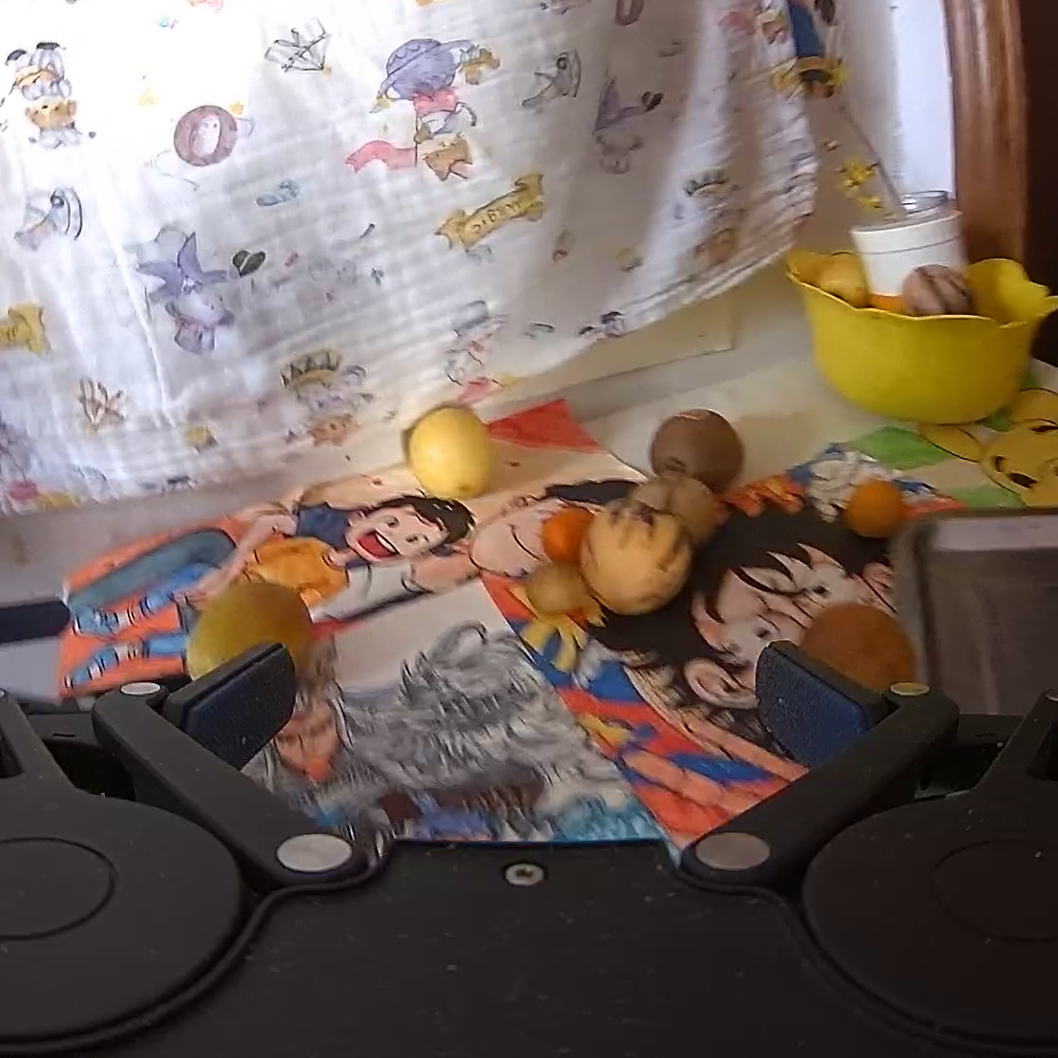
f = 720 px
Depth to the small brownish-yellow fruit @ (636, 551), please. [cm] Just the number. 32.8
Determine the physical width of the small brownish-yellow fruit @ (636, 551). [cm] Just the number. 5.3
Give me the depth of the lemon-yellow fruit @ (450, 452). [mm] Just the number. 439
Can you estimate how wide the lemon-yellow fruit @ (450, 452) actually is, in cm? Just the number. 5.4
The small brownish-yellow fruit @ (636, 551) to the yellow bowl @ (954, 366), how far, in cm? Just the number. 26.8
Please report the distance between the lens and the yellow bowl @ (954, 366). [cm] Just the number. 40.7
